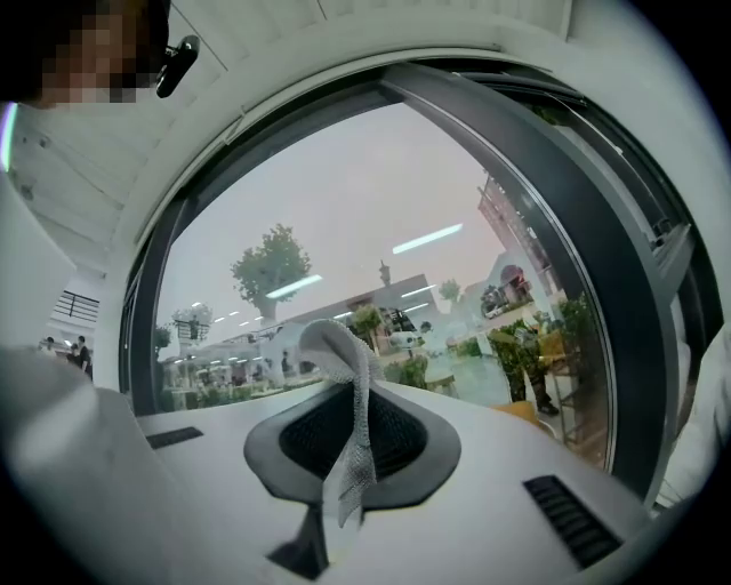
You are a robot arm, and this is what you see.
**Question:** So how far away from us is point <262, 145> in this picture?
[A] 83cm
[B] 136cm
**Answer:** [A] 83cm

